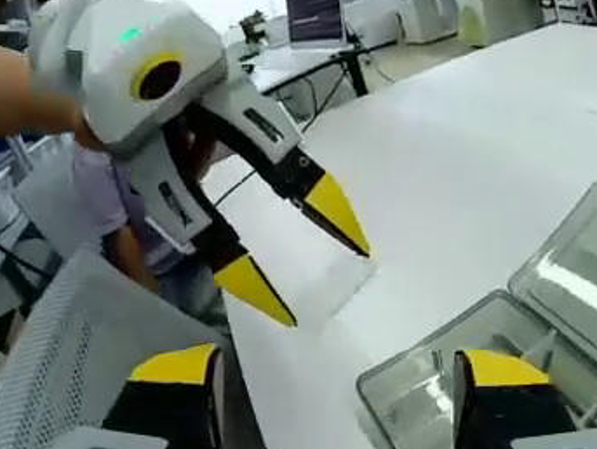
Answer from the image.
Q: Is the point at (147, 373) located more distant from the camera compared to the tray at (415, 413)?
A: No
Q: how far away is the tray at (415, 413) from the point at (272, 371)
Roughly is fine. Answer in a sentence.
A: The estimated distance from the tray at (415, 413) to the point at (272, 371) is 127 millimetres.
Q: Depth order question: does the point at (87, 279) come after the point at (484, 33) going away from the camera?
A: No
Q: From this vantage point, how far off is the point at (272, 371)? Roughly is fine. Answer in a sentence.
A: From the viewpoint of this photo, the point at (272, 371) is 297 millimetres away.
Q: Is the point at (197, 209) at a shallower depth than the point at (455, 340)?
A: Yes
Q: I need the actual distance from the point at (455, 340) to the point at (197, 209), not the on-screen one. Roughly is fine. Answer in a sentence.
A: The vector from the point at (455, 340) to the point at (197, 209) has a length of 182 millimetres.
Q: Looking at this photo, what's the depth of the point at (246, 281)? Roughly is fine. Answer in a sentence.
A: From the lens, the point at (246, 281) is about 184 millimetres away.
Q: Tell me the distance between the point at (246, 281) and the point at (87, 279). Roughly is fine. Answer in a sentence.
A: The distance separating the point at (246, 281) and the point at (87, 279) is roughly 155 millimetres.
